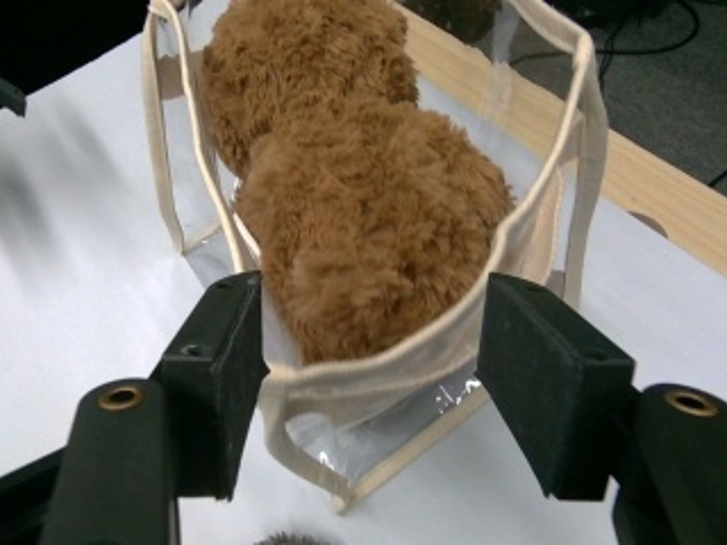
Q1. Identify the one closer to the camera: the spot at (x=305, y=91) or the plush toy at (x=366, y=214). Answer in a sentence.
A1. Comparing the spot at (x=305, y=91) with the plush toy at (x=366, y=214), the nearer to the camera is the plush toy at (x=366, y=214).

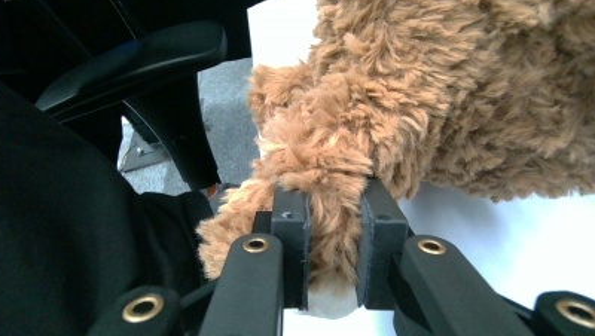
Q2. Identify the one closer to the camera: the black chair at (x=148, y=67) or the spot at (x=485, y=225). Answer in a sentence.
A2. Comparing the black chair at (x=148, y=67) with the spot at (x=485, y=225), the nearer to the camera is the spot at (x=485, y=225).

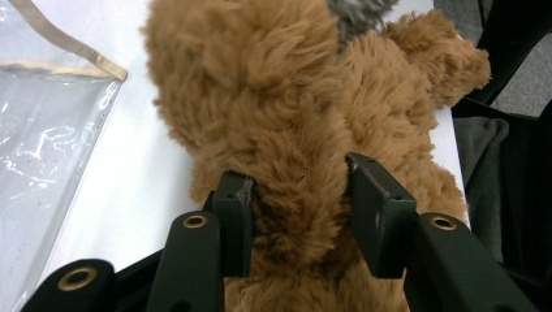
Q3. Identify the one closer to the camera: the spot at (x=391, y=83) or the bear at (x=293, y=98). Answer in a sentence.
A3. Comparing the spot at (x=391, y=83) with the bear at (x=293, y=98), the nearer to the camera is the bear at (x=293, y=98).

